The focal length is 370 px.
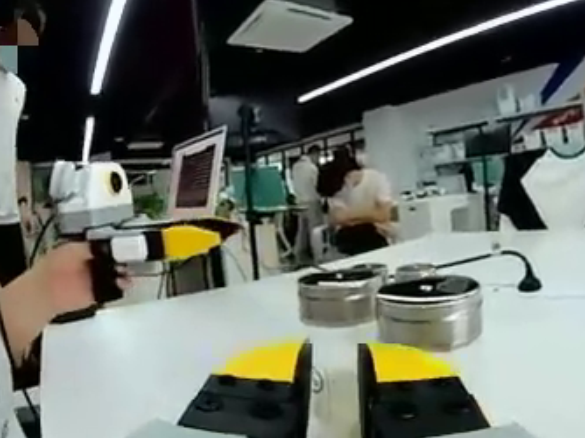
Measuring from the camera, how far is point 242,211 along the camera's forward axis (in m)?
2.243

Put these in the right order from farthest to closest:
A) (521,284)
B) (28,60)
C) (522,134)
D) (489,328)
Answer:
(522,134), (28,60), (521,284), (489,328)

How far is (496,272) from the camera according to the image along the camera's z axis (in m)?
0.604

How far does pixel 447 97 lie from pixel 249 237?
4192mm

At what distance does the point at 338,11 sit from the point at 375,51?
51.18 inches

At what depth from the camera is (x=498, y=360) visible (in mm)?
299

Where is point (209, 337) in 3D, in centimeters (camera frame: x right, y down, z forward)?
(-11.5, 16.2, 47.9)

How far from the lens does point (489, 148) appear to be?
142.47 inches

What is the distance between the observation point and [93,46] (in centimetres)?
342.3

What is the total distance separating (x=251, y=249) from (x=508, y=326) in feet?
6.081

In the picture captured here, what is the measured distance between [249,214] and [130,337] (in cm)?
168.4

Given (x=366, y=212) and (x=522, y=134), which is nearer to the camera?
(x=366, y=212)

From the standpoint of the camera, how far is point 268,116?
2.293 meters

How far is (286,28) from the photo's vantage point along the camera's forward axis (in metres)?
3.279

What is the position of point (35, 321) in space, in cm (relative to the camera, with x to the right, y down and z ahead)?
(-25.6, 10.9, 29.2)

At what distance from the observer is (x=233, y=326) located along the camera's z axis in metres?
0.522

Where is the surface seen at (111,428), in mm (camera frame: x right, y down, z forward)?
(-156, 180, 249)

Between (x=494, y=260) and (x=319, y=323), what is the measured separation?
630 millimetres

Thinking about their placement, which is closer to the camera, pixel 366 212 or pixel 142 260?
pixel 142 260

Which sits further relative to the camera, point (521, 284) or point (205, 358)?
point (521, 284)

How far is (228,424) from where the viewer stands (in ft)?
0.227

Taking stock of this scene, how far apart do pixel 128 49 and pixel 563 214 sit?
4.211 metres

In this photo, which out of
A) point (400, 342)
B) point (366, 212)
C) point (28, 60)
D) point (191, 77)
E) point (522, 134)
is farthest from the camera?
point (522, 134)
